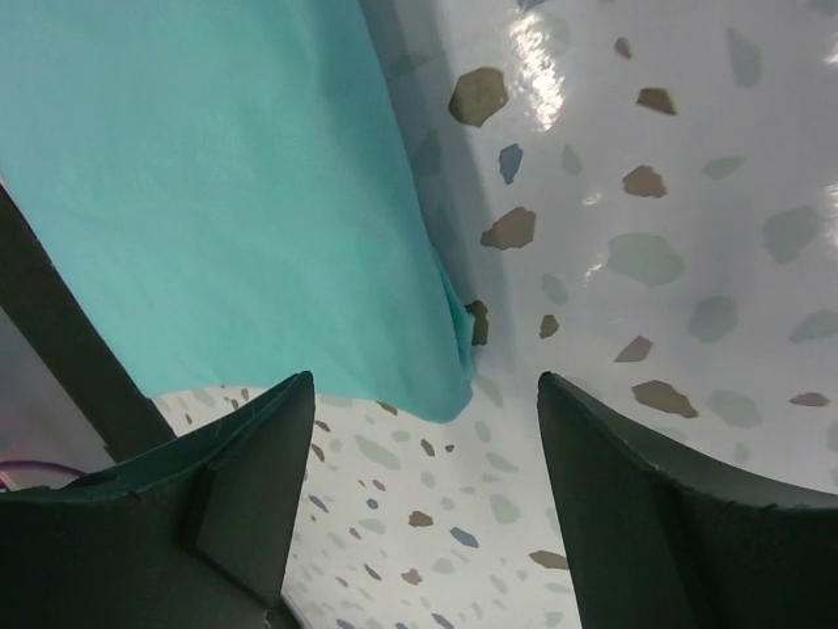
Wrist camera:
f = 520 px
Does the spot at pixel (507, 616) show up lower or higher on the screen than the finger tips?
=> Lower.
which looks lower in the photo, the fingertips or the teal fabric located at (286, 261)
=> The fingertips.
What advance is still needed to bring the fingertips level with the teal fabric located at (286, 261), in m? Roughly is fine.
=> About 0.05 m.
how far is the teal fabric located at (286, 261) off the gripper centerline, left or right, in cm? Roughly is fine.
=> Left: 5 cm.
